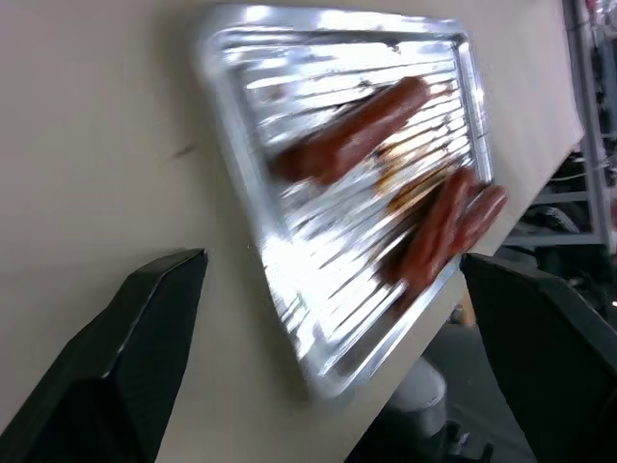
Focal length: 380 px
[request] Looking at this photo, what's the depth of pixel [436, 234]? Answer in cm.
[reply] 17.5 cm
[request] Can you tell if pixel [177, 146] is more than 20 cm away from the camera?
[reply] No
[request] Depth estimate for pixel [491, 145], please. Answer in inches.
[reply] 10.1 in
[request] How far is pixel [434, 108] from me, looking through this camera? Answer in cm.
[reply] 21.0 cm
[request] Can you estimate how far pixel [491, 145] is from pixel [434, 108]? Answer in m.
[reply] 0.071 m
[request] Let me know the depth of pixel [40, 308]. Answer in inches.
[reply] 3.2 in
